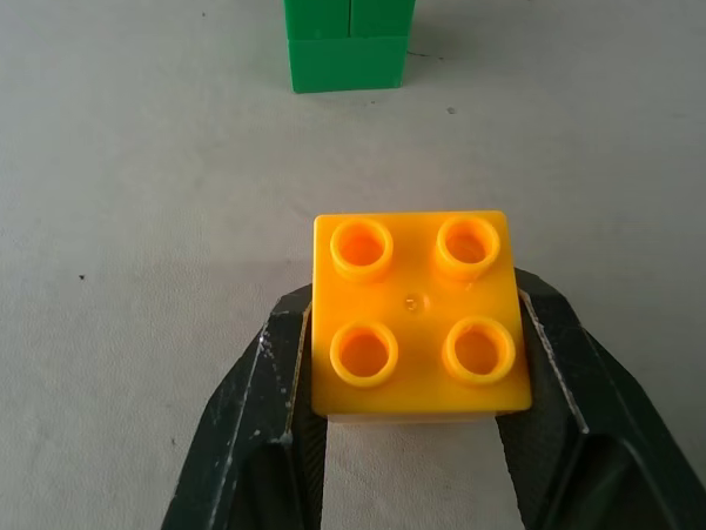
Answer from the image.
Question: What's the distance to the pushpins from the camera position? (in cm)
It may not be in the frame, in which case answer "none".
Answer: none

